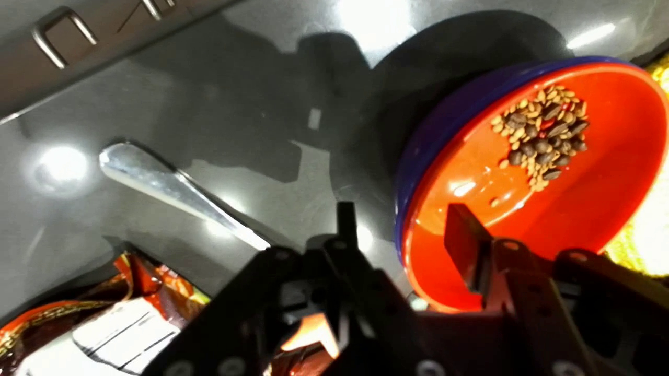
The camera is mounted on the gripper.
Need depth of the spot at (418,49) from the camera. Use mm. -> Its depth is about 178 millimeters.
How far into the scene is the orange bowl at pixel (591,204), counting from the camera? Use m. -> Looks like 0.213 meters.
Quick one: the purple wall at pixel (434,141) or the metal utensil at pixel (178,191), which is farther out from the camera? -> It's the metal utensil.
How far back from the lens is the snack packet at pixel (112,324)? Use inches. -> That's 7.5 inches.
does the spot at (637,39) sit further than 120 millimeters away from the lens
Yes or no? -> Yes
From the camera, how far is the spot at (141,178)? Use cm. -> The spot at (141,178) sits about 17.7 centimeters away.
